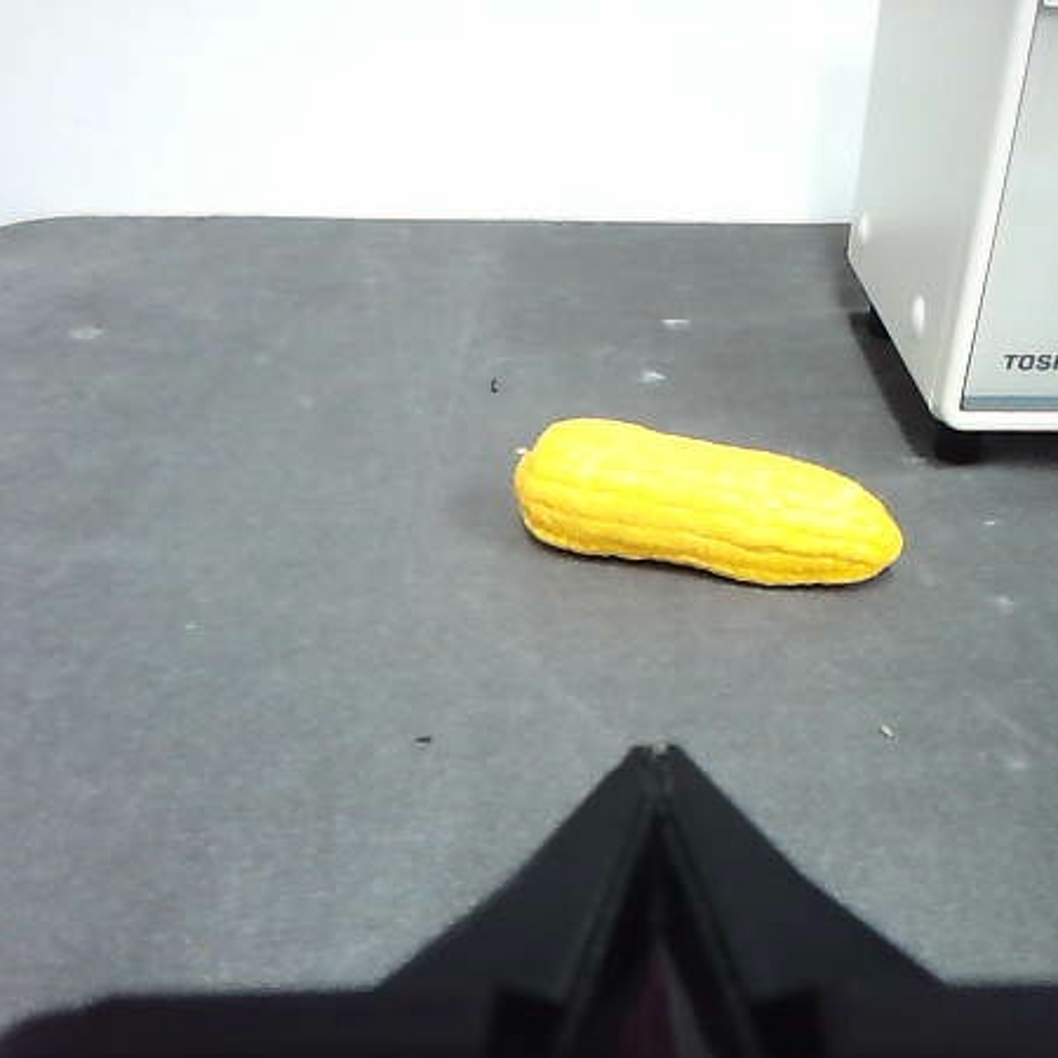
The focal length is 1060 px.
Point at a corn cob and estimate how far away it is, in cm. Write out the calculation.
Position in the image: (708, 499)
Edge pixels: (513, 473), (905, 539)
Size in pixels = sqrt((905 - 513)^2 + (539 - 473)^2) = 398 px
Physical size ≈ 13.7 cm
Depth = focal length * physical size / size in pixels = 1060 * 13.7 / 398 = 36.5 cm
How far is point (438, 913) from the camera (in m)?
0.25
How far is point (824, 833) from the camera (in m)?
0.28
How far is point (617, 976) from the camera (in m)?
0.09
